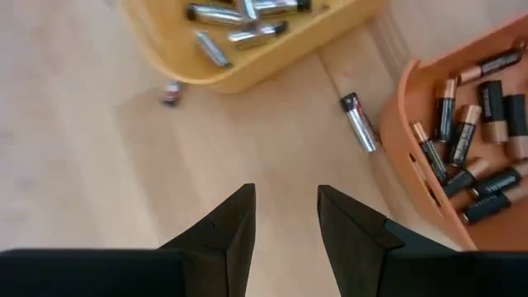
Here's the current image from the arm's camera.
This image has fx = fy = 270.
Please estimate the fingertips' distance from the silver battery @ (351, 104). I need it in millimetres. Leave out the unit.
137
